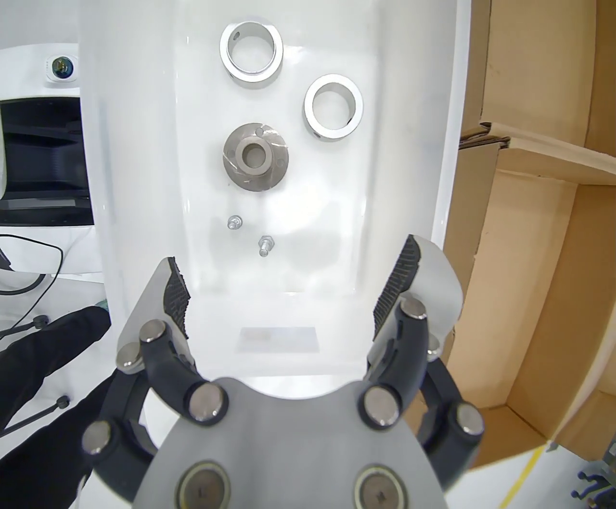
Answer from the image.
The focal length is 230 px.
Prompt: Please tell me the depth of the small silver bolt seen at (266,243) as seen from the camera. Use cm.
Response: The small silver bolt seen at (266,243) sits about 21.9 centimetres away.

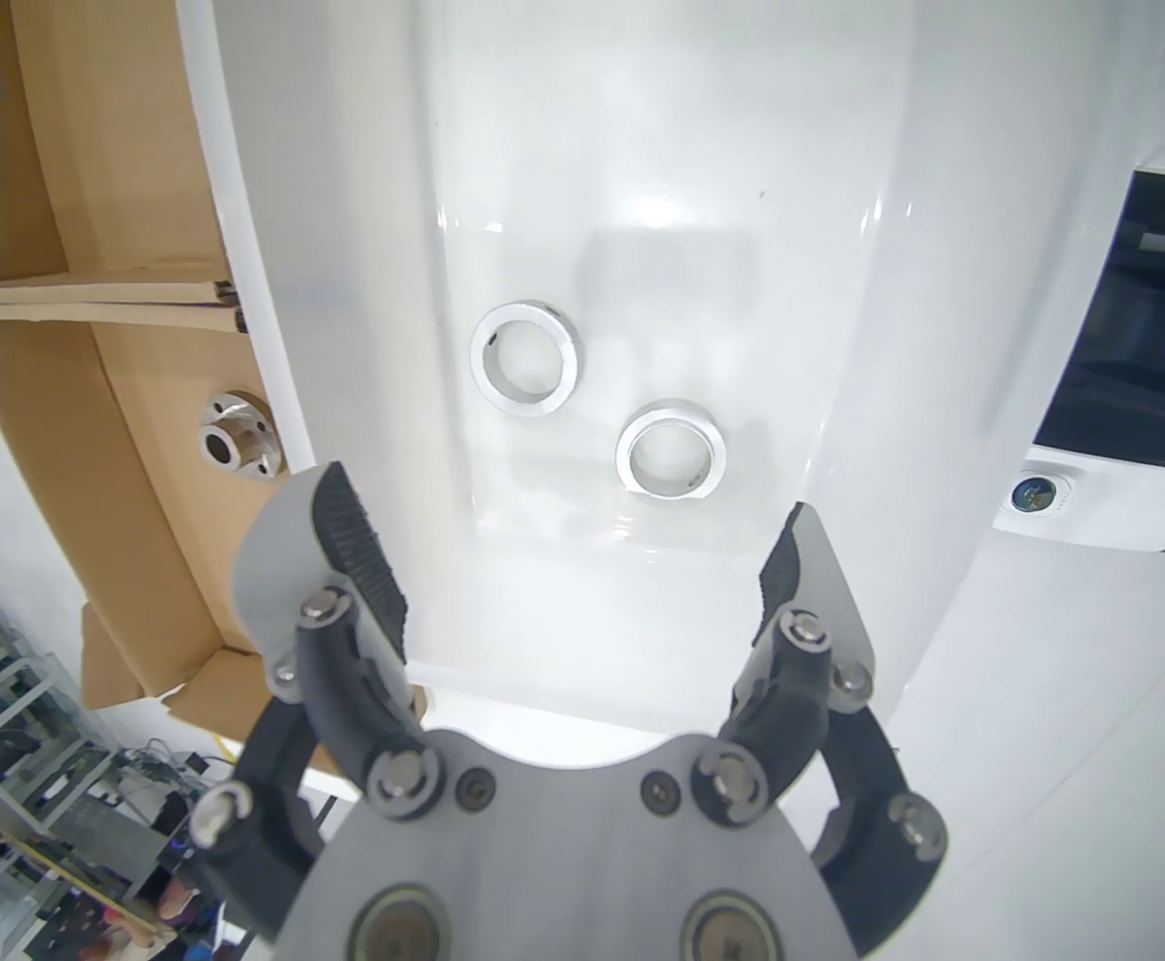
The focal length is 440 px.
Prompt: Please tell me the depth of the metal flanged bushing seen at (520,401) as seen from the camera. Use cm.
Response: The metal flanged bushing seen at (520,401) sits about 19.8 centimetres away.

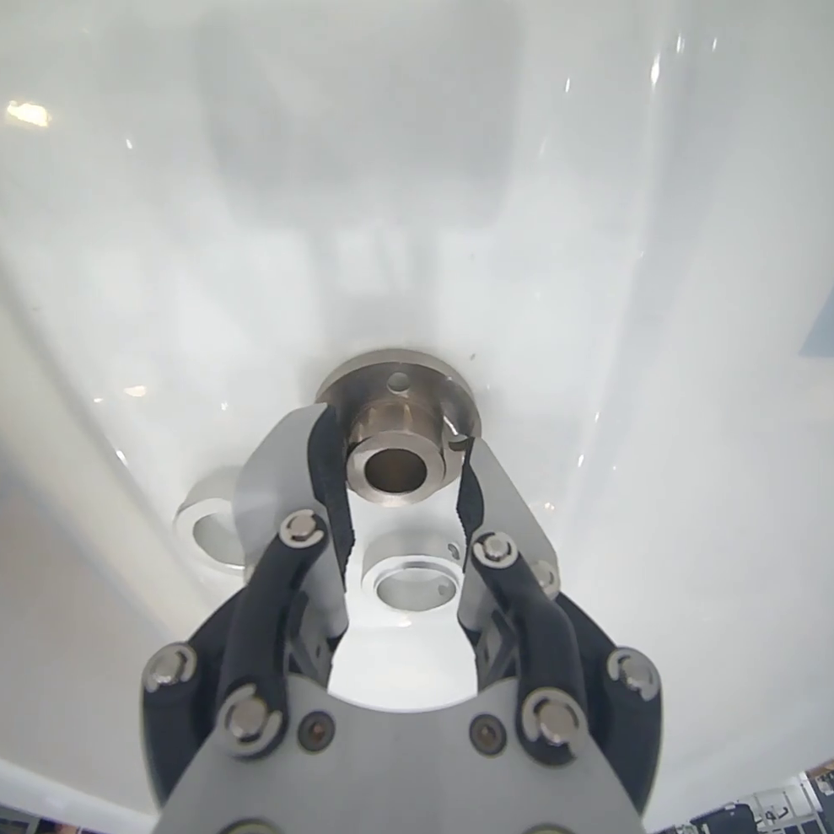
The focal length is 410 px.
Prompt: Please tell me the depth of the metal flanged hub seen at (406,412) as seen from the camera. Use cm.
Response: The metal flanged hub seen at (406,412) sits about 11.6 centimetres away.

